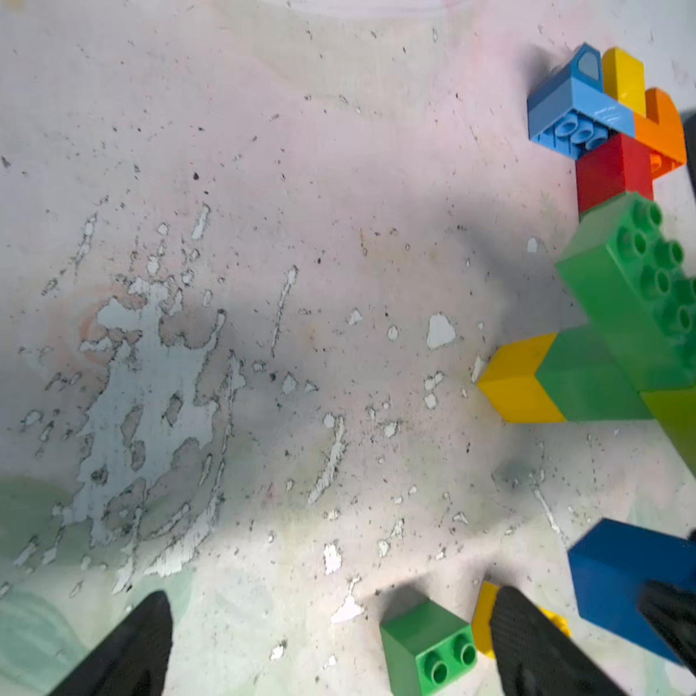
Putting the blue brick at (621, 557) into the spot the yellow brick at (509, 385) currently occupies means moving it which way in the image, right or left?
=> left
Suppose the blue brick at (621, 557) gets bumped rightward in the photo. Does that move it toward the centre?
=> no
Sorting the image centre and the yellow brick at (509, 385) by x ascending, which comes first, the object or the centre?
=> the centre
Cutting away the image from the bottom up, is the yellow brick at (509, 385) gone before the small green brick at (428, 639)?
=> no
